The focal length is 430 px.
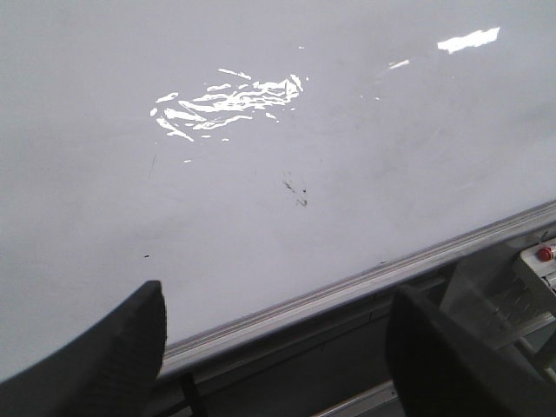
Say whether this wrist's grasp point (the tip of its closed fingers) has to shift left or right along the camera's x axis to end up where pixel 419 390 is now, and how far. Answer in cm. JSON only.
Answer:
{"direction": "right", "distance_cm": 3.1}

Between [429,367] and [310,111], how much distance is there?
0.788 feet

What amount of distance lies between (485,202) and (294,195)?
0.174m

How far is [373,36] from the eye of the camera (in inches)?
12.41

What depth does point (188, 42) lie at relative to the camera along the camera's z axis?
0.278 meters

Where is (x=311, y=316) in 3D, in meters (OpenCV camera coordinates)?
(0.025, 0.096, 0.330)

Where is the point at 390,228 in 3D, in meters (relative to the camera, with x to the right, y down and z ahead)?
(0.090, 0.030, 0.346)

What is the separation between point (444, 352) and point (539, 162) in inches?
14.28

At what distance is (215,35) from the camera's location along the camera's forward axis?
0.282m

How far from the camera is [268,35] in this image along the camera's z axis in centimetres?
29.3

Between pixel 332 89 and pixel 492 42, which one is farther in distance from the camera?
pixel 492 42

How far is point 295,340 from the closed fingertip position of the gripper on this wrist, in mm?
341

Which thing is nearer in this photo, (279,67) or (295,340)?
(279,67)

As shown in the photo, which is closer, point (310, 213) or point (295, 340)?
point (310, 213)

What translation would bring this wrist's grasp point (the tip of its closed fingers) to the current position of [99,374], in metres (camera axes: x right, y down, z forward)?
(-0.030, -0.002, -0.043)

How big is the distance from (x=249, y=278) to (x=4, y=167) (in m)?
0.172

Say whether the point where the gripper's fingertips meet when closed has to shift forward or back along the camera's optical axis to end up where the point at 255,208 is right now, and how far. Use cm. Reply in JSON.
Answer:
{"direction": "forward", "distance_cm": 19.2}

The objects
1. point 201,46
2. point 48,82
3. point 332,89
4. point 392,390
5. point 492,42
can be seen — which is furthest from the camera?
point 392,390

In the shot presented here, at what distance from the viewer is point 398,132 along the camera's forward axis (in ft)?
1.096

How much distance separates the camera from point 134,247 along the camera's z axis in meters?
0.286

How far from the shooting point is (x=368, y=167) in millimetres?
331

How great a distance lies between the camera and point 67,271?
27.6cm

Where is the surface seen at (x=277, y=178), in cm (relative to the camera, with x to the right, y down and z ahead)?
(-0.1, -0.9, 31.0)

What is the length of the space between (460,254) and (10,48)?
355mm

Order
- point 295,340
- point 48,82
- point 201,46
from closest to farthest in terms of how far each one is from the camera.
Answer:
point 48,82
point 201,46
point 295,340

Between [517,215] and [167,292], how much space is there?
30.5 centimetres

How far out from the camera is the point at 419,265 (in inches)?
13.95
